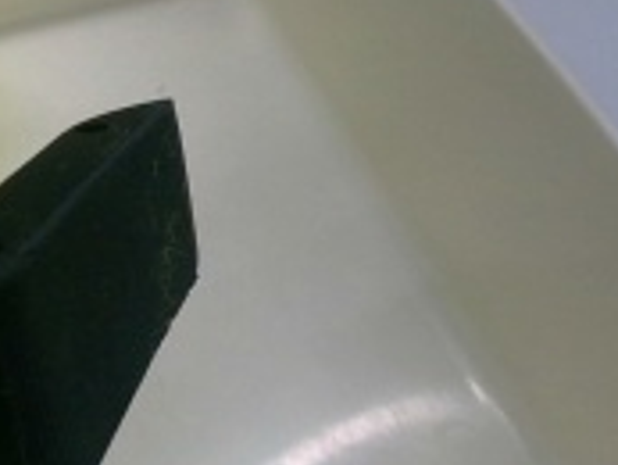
Relative to the camera, pixel 198,212 sits at a depth of 25.1 cm.
Subtracting the depth of pixel 130,141 from that of pixel 244,259 gives 15.1 cm.
Looking through the camera, pixel 434,205 is about 22.3 cm away.
Measured from the camera, pixel 494,109 is 18.2 cm away.
From where the picture was taken, pixel 441,23 is about 19.4 cm away.
From the lens, pixel 16,152 is about 26.3 cm away.
The actual distance between pixel 130,141 and pixel 198,212 is close to 16.1 cm.
Going straight from pixel 16,152 to pixel 441,23 covers 14.4 cm.
